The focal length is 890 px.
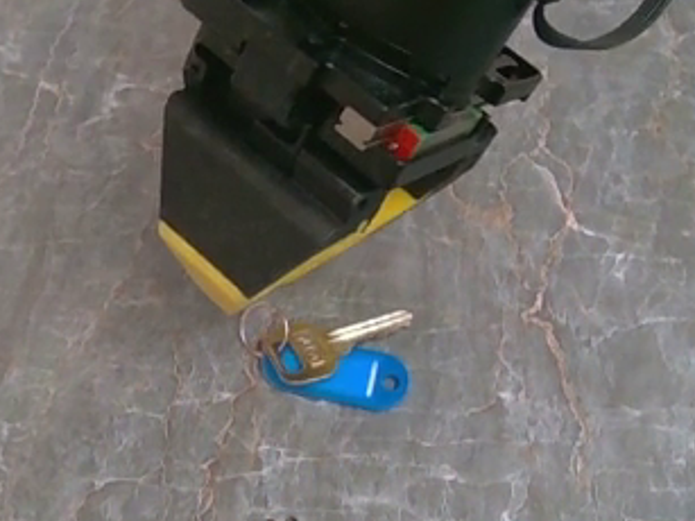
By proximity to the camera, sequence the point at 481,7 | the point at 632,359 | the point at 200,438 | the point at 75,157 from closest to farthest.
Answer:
the point at 481,7, the point at 200,438, the point at 632,359, the point at 75,157

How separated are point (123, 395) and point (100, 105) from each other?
0.141m

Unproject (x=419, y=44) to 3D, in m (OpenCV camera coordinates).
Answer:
(0.016, -0.050, 0.217)

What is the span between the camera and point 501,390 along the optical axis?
0.294 m

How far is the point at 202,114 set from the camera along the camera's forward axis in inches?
9.30

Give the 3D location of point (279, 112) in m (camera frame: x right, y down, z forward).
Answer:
(-0.016, -0.035, 0.214)

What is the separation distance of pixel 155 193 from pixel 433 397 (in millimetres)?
132

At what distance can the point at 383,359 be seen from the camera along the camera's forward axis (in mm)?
295

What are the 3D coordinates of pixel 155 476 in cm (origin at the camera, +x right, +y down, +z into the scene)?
(-5.9, 6.6, 26.5)

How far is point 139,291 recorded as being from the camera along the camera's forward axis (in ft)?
1.015

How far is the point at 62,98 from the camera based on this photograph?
1.209ft

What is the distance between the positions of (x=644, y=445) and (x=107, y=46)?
271 mm

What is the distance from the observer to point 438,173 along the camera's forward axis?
25.1 centimetres

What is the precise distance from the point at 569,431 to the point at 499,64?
0.115 metres

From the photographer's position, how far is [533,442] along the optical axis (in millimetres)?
282

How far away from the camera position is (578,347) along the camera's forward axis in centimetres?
30.7

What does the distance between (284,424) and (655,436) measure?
118mm

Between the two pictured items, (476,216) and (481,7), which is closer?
(481,7)

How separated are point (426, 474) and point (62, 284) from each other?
0.142 metres

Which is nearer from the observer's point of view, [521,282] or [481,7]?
[481,7]

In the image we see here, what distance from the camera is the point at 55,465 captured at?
0.264m

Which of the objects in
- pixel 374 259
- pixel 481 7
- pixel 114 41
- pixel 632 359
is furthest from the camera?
pixel 114 41

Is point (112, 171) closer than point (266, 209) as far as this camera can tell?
No
